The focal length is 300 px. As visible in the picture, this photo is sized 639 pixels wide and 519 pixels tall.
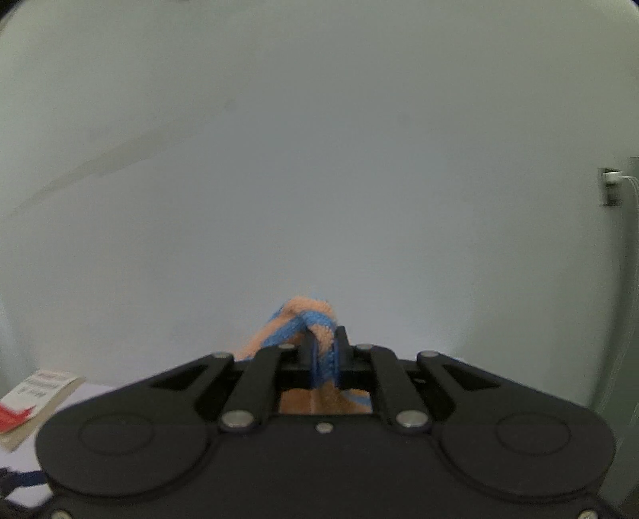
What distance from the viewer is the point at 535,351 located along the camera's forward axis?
1.608 ft

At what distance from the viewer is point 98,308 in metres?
0.436

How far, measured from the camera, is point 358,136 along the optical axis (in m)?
0.390

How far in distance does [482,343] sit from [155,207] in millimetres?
598

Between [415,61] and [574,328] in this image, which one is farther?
[574,328]

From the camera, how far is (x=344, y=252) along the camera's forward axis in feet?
1.397

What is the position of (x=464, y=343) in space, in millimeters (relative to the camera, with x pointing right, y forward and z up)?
(238, 472, -117)

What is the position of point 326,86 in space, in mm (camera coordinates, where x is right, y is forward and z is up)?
(-3, 371, 277)

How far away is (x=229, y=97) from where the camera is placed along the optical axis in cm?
36.8

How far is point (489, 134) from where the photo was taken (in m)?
0.395

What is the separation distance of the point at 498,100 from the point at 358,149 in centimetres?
27.7

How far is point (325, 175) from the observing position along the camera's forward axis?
0.401 meters

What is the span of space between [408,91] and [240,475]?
1.576 ft

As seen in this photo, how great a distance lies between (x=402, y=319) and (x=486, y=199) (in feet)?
0.785

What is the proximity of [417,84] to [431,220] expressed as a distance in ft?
0.712

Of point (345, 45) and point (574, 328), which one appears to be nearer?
point (345, 45)

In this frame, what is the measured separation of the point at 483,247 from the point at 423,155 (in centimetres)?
17.7

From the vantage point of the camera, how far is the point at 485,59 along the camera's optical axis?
14.32 inches

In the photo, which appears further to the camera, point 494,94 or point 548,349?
point 548,349

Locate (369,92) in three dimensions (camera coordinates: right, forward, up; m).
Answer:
(0.061, 0.375, 0.272)

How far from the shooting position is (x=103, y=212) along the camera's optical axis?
15.54 inches
